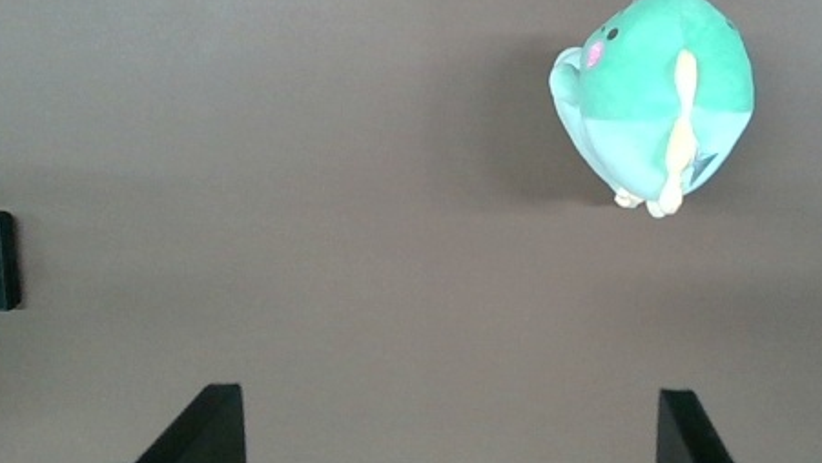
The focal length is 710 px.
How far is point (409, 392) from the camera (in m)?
0.606
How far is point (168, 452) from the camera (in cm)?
12.2
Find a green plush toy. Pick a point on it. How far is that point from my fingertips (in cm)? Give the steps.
Where the fingertips would meet: pixel (457, 405), depth ~ 16.4 cm
Green plush toy: pixel (655, 95), depth ~ 39.0 cm
Forward = object depth - fingertip depth = 39.0 - 16.4 = 22.6 cm
Right of the fingertips ~ 9.4 cm
Down from the fingertips ~ -8.9 cm
Distance = sqrt(forward**2 + right**2 + down**2) = sqrt(22.6**2 + 9.4**2 + (-8.9)**2) = 26.0 cm
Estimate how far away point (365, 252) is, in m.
0.591
